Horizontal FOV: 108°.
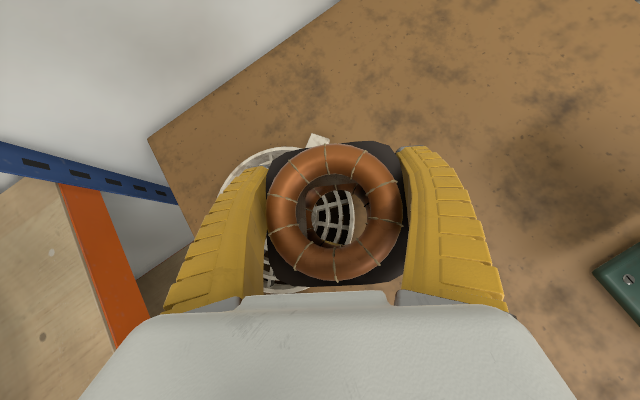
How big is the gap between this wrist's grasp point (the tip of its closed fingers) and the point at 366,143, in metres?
0.034

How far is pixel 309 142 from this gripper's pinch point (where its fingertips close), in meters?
0.103

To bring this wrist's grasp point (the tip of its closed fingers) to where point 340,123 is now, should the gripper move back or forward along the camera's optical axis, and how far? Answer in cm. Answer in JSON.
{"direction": "forward", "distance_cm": 9.4}

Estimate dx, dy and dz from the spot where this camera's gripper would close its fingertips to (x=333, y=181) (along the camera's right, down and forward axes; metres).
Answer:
(0.000, 0.005, -0.003)

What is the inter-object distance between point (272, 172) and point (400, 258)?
0.308 feet

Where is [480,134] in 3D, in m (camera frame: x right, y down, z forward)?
(0.162, -0.066, 0.235)

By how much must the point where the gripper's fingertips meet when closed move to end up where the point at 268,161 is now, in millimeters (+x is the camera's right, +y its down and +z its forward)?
(-64, -23, 79)

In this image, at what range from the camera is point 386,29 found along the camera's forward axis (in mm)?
272

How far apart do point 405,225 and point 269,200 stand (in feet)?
0.257

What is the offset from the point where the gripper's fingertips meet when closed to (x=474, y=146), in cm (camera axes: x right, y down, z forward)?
(14.6, -3.6, 6.7)

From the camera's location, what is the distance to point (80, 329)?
21.2cm

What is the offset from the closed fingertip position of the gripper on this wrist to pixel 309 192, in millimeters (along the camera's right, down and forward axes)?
(-17, 12, 8)

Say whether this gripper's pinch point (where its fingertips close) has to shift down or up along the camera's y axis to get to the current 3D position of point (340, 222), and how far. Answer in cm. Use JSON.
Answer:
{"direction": "down", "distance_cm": 3.9}

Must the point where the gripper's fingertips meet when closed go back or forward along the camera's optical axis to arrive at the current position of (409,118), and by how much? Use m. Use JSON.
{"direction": "forward", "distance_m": 0.083}

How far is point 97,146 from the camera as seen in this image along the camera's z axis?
27.8 centimetres

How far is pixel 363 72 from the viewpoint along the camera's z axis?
0.267m

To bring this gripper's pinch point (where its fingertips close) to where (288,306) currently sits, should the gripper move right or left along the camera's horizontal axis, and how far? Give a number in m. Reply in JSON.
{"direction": "left", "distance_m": 0.017}

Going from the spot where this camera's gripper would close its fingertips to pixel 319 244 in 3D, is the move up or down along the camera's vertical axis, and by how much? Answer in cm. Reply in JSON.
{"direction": "down", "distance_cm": 5.0}

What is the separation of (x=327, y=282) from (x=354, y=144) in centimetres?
8.5

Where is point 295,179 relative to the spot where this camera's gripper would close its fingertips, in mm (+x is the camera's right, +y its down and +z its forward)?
(-23, 6, -38)
